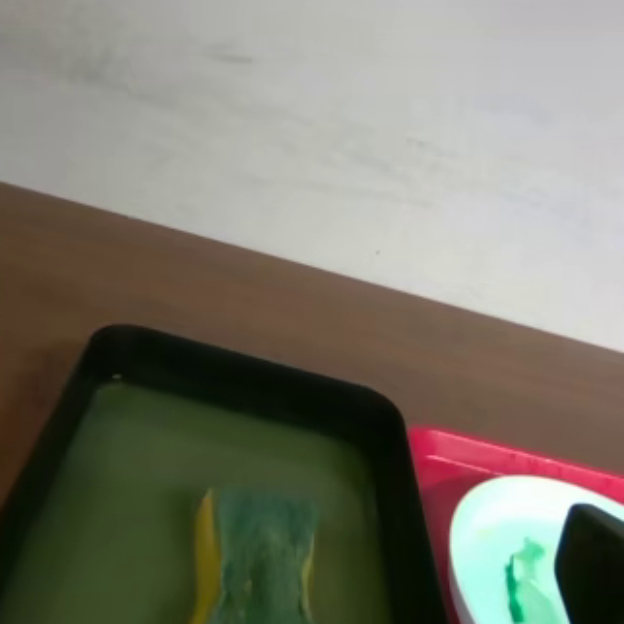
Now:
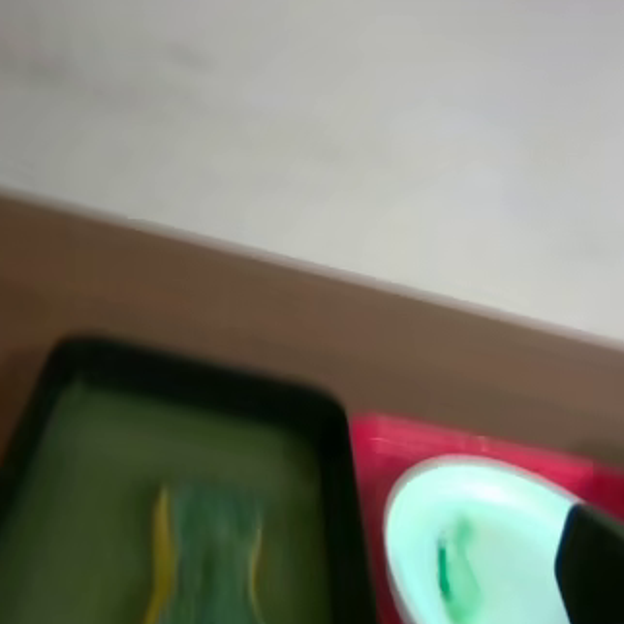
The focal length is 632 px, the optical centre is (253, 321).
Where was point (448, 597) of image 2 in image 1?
[518, 618]
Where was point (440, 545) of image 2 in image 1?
[508, 563]
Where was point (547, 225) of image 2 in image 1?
[606, 237]
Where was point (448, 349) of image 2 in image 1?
[502, 365]
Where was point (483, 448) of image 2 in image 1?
[550, 470]
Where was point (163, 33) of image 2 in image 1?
[210, 33]
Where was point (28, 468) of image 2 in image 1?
[61, 465]
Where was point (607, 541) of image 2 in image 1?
on the gripper
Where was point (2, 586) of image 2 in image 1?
[31, 590]
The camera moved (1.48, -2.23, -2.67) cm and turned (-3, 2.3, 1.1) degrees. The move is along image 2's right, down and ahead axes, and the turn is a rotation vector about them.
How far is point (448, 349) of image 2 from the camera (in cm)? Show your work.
Match in image 1: (502, 365)
Lens distortion: small
Corrected for the turn = (502, 365) rotated by (3, -2.3, -1.1) degrees = (473, 327)
Shift in x = 473 − 448 = 25 px
Pixels from centre = 473 − 253 = 220 px
Depth = (focal length × move right − pixels from centre × move ahead) / shift = (632 × 1.48 − 220 × (-2.67)) / 25 = (935.36 − (-587.4)) / 25 = 1522.76 / 25 = 60.9 cm
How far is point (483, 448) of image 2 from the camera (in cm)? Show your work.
Match in image 1: (550, 470)
Lens distortion: small
Corrected for the turn = (550, 470) rotated by (3, -2.3, -1.1) degrees = (519, 428)
Shift in x = 519 − 483 = 36 px
Pixels from centre = 519 − 253 = 266 px
Depth = (focal length × move right − pixels from centre × move ahead) / shift = (632 × 1.48 − 266 × (-2.67)) / 36 = (935.36 − (-710.22)) / 36 = 1645.58 / 36 = 45.7 cm
